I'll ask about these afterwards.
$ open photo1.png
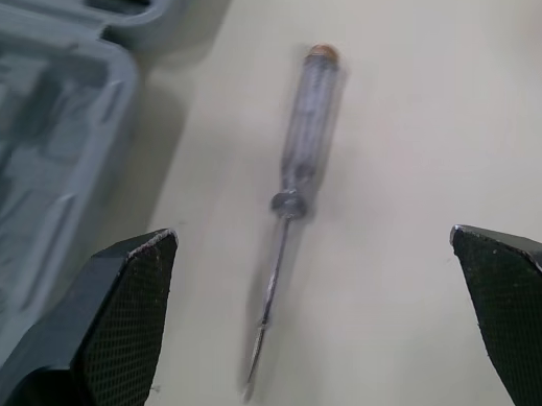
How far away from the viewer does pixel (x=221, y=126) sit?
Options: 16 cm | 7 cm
16 cm
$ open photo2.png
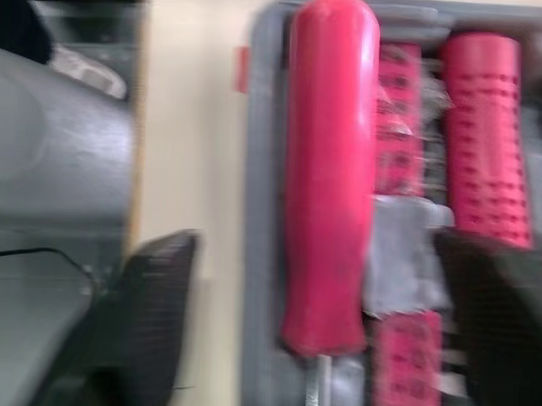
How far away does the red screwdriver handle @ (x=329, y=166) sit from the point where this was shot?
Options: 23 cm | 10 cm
10 cm
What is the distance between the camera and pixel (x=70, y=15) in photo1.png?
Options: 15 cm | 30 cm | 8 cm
15 cm
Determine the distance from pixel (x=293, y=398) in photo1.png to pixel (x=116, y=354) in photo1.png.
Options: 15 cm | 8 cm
8 cm
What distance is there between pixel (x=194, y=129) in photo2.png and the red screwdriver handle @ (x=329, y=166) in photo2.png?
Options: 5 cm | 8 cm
5 cm
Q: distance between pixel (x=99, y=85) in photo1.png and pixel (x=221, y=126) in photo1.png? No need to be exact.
5 cm
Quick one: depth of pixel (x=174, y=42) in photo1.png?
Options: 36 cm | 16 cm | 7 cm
16 cm
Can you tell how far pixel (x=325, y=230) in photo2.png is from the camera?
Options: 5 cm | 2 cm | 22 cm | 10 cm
10 cm
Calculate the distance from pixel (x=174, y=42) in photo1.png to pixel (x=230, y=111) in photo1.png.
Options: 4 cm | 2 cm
4 cm
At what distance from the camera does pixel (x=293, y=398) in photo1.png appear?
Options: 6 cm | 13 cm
13 cm
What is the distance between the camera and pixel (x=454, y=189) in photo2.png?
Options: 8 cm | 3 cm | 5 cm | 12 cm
12 cm
